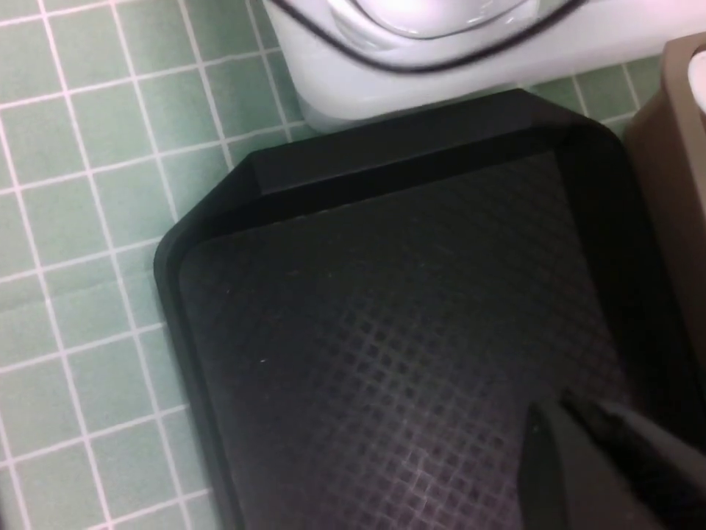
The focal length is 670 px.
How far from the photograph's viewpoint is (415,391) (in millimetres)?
400

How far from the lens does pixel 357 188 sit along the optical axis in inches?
15.65

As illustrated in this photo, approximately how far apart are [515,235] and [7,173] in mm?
304

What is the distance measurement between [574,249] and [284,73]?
8.47 inches

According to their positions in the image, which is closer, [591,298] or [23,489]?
[23,489]

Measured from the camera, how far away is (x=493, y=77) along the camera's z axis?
287 mm

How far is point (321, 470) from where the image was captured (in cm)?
38.2

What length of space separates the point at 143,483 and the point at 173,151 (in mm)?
191

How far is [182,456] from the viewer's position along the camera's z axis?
0.371 meters

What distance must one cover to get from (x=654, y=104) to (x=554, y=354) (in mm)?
159

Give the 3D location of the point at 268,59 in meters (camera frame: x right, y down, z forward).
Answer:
(-0.052, -0.126, 0.413)

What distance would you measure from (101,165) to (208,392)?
0.145 meters

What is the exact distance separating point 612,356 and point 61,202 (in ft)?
1.143

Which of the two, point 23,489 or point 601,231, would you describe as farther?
point 601,231

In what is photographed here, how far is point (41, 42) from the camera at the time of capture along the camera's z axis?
0.386m

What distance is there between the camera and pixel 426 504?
0.392m

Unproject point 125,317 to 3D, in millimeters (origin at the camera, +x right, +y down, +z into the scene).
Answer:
(-129, 30, 375)

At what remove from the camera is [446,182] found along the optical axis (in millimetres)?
424

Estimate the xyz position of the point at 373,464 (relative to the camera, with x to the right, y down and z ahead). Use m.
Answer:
(0.012, 0.116, 0.389)

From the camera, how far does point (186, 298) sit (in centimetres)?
38.0
